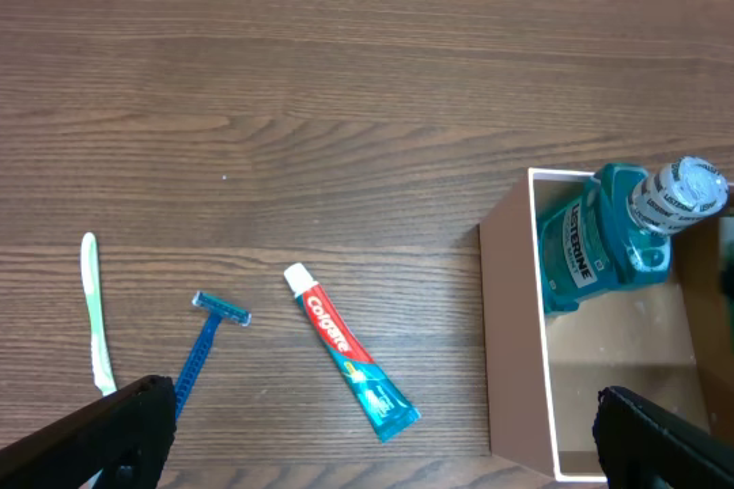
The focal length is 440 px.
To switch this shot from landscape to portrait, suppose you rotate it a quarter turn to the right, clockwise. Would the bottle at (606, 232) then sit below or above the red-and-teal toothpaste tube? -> Below.
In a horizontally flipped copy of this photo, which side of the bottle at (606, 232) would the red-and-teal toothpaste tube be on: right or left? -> Right.
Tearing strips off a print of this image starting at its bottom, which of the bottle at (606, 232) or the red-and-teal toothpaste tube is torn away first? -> The red-and-teal toothpaste tube.
